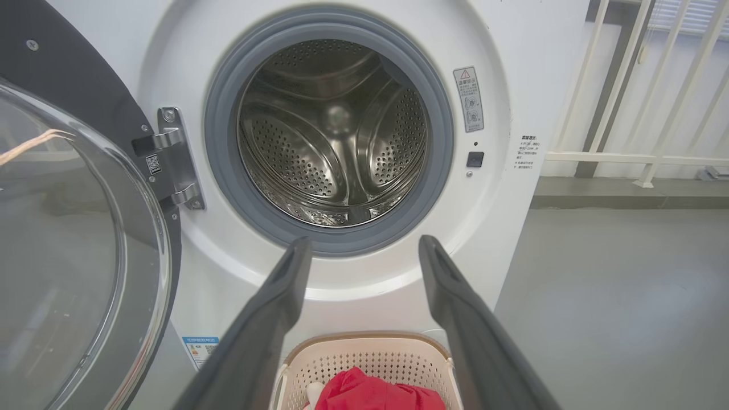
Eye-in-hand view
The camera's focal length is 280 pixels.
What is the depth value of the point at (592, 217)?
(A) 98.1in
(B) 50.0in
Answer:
B
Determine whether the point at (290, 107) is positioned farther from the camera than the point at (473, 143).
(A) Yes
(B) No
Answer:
A
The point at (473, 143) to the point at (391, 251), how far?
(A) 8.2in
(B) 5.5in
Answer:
A
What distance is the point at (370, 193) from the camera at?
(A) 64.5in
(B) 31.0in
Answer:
B
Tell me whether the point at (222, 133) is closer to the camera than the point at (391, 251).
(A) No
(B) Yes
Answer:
B
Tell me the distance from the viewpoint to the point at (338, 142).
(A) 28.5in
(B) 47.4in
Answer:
A
